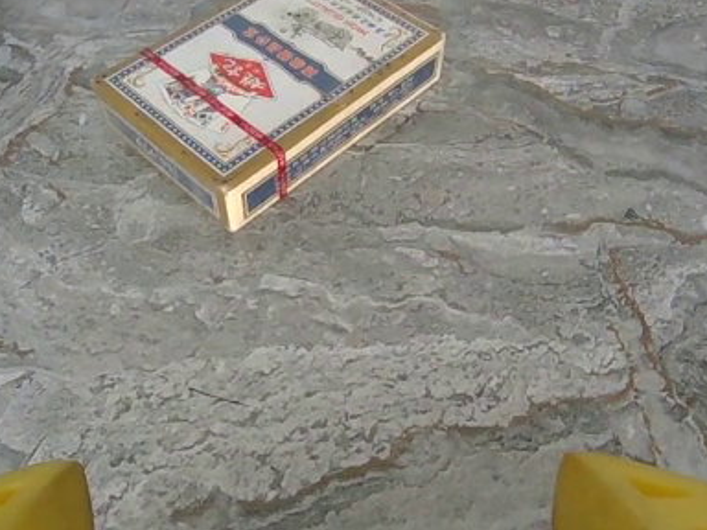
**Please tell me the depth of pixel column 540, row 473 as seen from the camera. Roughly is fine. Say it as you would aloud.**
sixteen centimetres

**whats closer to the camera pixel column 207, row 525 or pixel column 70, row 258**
pixel column 207, row 525

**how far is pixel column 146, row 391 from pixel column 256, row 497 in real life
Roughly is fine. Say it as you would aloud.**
four centimetres

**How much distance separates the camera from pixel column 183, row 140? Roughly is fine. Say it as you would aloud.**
nineteen centimetres

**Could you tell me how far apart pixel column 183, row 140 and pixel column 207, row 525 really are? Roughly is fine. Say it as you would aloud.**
nine centimetres

